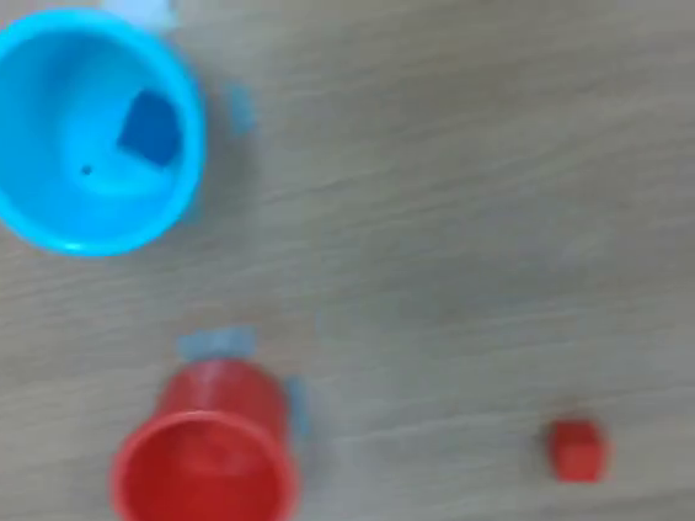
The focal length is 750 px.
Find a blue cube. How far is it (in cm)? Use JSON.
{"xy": [149, 128], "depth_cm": 35.1}
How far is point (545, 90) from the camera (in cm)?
36.8
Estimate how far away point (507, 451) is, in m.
0.456
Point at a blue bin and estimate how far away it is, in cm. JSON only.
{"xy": [19, 185], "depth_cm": 33.9}
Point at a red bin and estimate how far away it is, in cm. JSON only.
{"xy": [214, 395], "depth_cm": 38.7}
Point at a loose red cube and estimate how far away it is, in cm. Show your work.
Location: (577, 448)
Endpoints: (576, 416), (576, 482)
Apparent size = 482 - 416 = 66 px
Actual size ≈ 3.7 cm
Depth = focal length · actual size / apparent size = 750 · 3.7 / 66 = 42.0 cm
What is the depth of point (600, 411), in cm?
44.3
